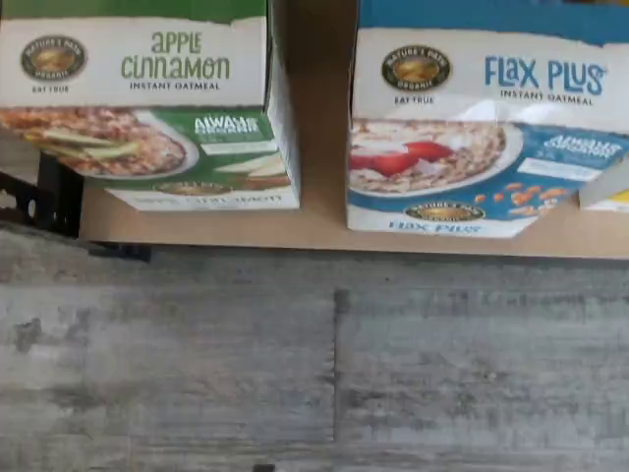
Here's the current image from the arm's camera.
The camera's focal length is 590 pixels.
Point (x=601, y=270) lies at roughly 20.5 in from the camera.
Of point (x=491, y=413) and point (x=107, y=173), the camera is farther from point (x=491, y=413).
Seen from the camera, of point (x=504, y=387) and point (x=572, y=146) the further one is point (x=504, y=387).
A string stretched from point (x=107, y=173) to point (x=572, y=146) would measure 9.8 in.
Seen from the camera, point (x=6, y=118) lies at a depth of 10.5 in.
